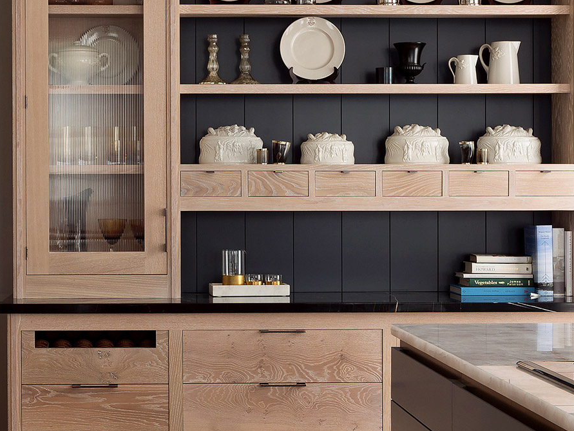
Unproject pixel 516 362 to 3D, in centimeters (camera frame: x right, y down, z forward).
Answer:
(46, 29, 183)

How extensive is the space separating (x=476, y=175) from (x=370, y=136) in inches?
20.9

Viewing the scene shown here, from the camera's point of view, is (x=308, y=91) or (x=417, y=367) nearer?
(x=417, y=367)

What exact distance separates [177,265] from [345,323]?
67 centimetres

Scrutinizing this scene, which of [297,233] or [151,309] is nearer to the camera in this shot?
[151,309]

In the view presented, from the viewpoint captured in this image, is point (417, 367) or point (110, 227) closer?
point (417, 367)

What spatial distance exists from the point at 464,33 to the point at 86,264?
5.89 feet

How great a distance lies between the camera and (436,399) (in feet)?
6.75

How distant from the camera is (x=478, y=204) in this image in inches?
139

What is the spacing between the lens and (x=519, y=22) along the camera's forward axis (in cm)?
386

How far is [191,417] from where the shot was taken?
327cm

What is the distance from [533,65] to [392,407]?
191 cm

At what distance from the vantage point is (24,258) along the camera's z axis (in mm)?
3413

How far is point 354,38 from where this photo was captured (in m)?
3.85

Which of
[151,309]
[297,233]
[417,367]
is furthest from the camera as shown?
[297,233]

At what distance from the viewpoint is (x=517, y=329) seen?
2353mm

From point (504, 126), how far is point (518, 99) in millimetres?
248

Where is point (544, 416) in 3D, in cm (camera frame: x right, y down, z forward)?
(41, 32, 144)

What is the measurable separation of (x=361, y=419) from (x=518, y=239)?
111 cm

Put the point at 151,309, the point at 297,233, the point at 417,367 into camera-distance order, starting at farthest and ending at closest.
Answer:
the point at 297,233 → the point at 151,309 → the point at 417,367

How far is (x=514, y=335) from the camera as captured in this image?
2234 millimetres

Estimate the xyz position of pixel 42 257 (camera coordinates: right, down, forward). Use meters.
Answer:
(-0.90, 0.16, 3.42)

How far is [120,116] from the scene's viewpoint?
3489mm
